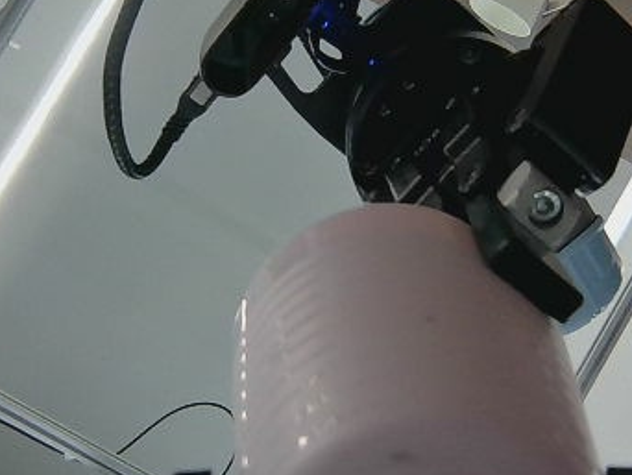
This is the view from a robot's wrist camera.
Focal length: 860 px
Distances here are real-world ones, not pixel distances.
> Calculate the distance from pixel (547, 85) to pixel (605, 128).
0.7 in.
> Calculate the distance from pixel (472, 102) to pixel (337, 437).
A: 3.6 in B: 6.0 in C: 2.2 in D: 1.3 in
B
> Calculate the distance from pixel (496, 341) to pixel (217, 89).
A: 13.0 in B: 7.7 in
B
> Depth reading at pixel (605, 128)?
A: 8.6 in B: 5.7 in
A
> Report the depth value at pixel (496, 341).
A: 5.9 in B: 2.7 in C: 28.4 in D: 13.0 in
A
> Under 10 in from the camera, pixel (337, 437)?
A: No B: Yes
B
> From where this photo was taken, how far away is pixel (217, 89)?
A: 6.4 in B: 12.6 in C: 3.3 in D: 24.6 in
B
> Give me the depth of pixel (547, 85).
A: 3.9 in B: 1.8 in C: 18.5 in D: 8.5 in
D
